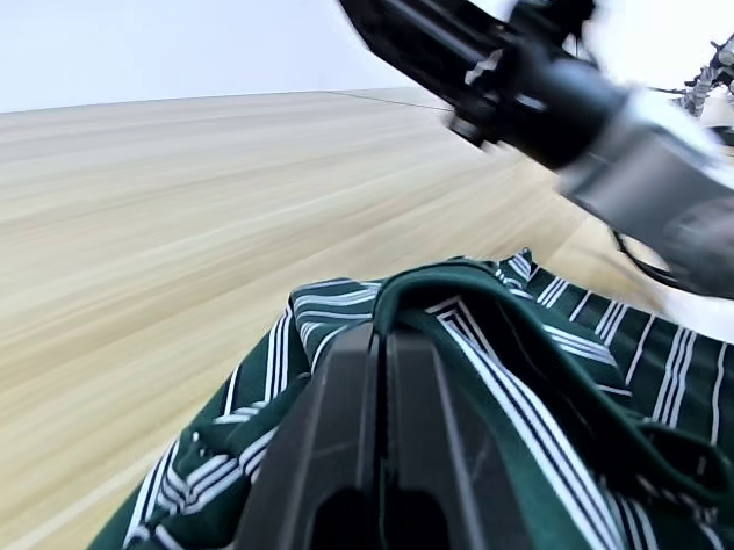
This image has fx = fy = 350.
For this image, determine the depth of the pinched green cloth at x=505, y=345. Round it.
From the look of it, the pinched green cloth at x=505, y=345 is 12 centimeters from the camera.

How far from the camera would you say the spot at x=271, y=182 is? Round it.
Measured from the camera, the spot at x=271, y=182 is 39 centimeters away.

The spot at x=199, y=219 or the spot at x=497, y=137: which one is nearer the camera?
The nearer to the camera, of the spot at x=199, y=219 and the spot at x=497, y=137, is the spot at x=497, y=137.

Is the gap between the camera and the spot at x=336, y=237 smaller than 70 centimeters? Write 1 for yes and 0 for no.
1

